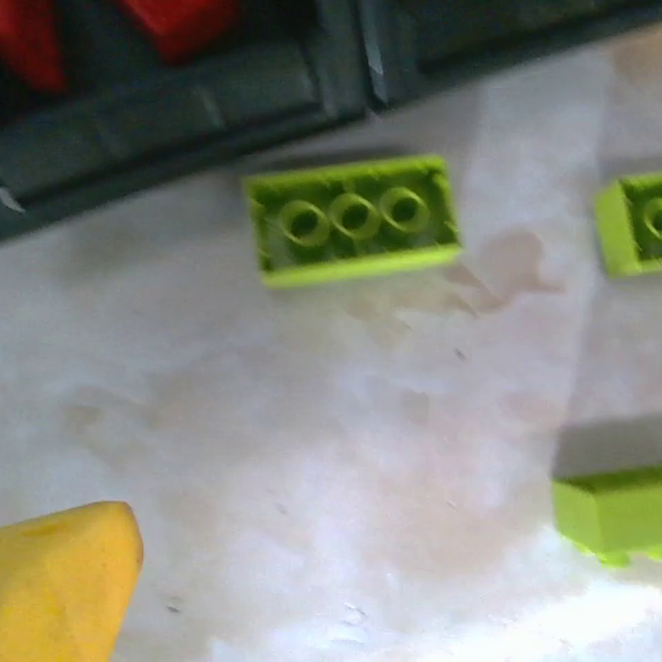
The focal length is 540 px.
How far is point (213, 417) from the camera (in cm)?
17.8
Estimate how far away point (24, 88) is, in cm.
17.9
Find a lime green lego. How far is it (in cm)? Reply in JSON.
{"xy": [373, 217], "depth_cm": 17.3}
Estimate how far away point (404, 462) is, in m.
0.18
